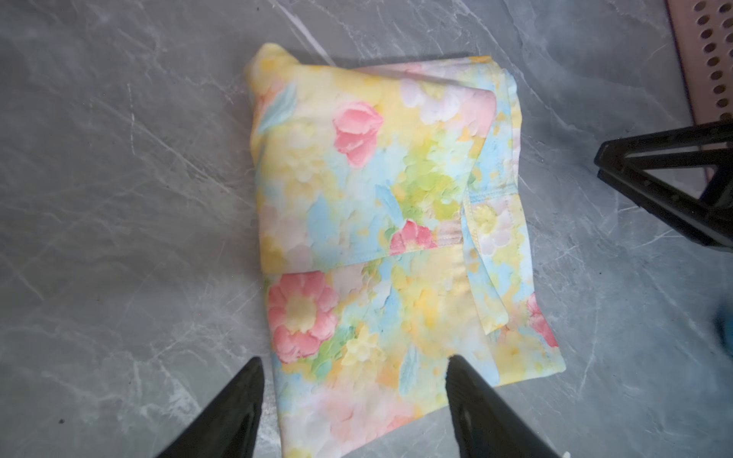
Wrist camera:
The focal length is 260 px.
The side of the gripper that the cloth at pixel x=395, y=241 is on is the right.
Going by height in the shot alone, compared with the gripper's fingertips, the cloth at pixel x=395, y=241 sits higher.
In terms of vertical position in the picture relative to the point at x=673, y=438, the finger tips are further up.
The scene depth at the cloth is 17.1 centimeters.
